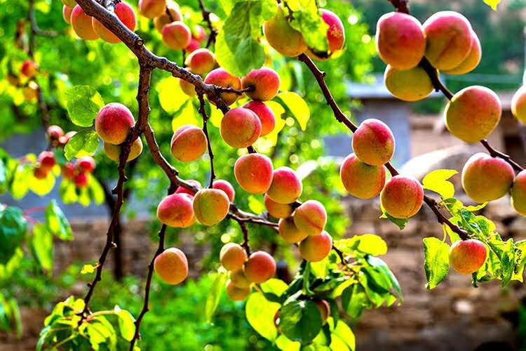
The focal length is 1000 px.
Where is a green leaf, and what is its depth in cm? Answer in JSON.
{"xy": [435, 261], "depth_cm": 98.5}
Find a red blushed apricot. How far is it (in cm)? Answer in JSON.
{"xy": [447, 39], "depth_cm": 73.3}
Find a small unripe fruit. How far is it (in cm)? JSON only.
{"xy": [473, 113], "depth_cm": 75.6}
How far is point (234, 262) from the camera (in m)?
1.18
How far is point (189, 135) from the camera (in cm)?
99.1
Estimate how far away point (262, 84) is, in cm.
96.0
